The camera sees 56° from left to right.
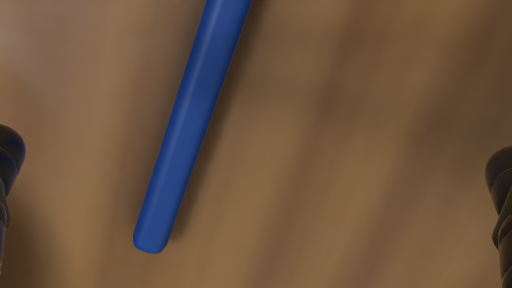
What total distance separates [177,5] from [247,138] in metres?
0.05

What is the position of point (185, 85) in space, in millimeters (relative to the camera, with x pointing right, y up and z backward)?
(-22, 18, -150)

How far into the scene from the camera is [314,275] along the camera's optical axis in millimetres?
197

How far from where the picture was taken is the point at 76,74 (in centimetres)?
15.9

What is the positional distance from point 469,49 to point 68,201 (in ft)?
0.49

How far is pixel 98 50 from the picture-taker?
15.6 cm

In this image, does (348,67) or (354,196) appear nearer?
(348,67)

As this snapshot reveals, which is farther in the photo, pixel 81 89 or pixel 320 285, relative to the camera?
pixel 320 285

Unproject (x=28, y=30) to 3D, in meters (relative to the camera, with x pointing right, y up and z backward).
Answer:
(-0.072, 0.036, -0.153)

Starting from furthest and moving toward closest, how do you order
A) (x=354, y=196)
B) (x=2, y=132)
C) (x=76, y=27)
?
(x=354, y=196) → (x=76, y=27) → (x=2, y=132)

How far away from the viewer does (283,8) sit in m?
0.15

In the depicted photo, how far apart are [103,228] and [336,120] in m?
0.10

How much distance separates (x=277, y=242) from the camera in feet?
0.62

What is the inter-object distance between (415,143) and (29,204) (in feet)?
0.47

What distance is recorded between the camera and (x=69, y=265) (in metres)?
0.19

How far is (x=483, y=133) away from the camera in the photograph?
173 millimetres

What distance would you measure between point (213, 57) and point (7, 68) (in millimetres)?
69

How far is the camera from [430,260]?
7.71 inches

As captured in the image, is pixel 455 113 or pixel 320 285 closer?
pixel 455 113

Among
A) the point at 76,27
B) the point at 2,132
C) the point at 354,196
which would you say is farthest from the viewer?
the point at 354,196

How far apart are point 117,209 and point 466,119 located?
131 millimetres

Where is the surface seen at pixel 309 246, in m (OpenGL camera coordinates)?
(0.021, -0.041, -0.191)

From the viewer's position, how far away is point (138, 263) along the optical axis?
191 mm
